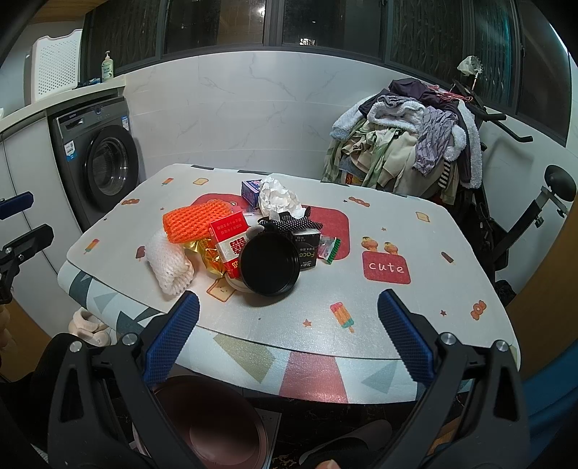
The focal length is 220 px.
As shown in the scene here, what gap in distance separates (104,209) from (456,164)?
1.672 m

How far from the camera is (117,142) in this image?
0.902 m

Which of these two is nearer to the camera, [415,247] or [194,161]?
[415,247]

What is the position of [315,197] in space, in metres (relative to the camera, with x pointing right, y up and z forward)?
(0.068, 0.088, 0.575)

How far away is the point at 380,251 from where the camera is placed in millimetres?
418

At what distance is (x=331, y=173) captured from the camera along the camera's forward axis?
121.1cm

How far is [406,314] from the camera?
0.084 meters

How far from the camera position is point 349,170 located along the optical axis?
0.971 metres

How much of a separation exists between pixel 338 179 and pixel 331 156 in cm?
13.4

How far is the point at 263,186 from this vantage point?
1.457 feet

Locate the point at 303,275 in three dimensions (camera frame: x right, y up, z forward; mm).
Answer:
(24, -73, 362)

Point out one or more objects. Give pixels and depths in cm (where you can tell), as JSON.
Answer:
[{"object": "black packet", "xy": [307, 247], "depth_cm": 35.5}, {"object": "pinkish bin", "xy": [213, 426]}, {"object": "table", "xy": [415, 307]}, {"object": "washing machine", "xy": [98, 166]}, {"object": "exercise bike", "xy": [513, 232]}]

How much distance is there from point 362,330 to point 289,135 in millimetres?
1169

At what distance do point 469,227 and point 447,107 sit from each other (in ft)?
2.189

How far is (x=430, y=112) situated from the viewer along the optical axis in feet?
2.230

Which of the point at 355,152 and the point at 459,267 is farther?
the point at 355,152

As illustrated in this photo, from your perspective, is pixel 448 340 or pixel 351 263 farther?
pixel 351 263

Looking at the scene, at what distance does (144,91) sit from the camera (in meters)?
0.924
